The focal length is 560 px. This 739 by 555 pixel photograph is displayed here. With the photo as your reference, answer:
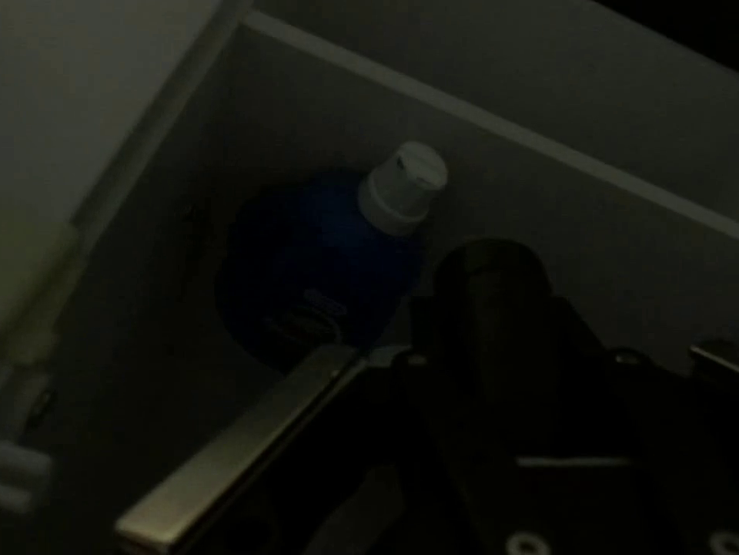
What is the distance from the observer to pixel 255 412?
0.354 ft

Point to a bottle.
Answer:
(324, 262)

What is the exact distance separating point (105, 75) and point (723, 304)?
224mm

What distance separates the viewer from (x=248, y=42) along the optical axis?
18.3 cm

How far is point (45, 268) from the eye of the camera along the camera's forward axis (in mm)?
115

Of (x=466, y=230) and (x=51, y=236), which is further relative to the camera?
(x=466, y=230)

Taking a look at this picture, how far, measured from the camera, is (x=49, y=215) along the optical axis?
120 millimetres

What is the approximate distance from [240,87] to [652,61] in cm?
19.5

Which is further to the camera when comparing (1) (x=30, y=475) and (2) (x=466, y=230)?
(2) (x=466, y=230)

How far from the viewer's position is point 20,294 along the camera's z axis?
11.0 cm

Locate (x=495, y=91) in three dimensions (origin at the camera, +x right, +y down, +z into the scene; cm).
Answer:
(6.5, -9.6, 28.8)

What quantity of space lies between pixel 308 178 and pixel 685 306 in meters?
0.156

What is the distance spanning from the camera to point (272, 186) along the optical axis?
0.224 meters

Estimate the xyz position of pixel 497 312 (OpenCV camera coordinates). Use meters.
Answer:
(0.032, 0.009, 0.141)

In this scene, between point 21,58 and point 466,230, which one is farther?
point 466,230

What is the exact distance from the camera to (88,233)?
13.0 cm

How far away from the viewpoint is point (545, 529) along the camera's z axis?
7.1cm

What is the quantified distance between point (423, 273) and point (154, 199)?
11.7cm
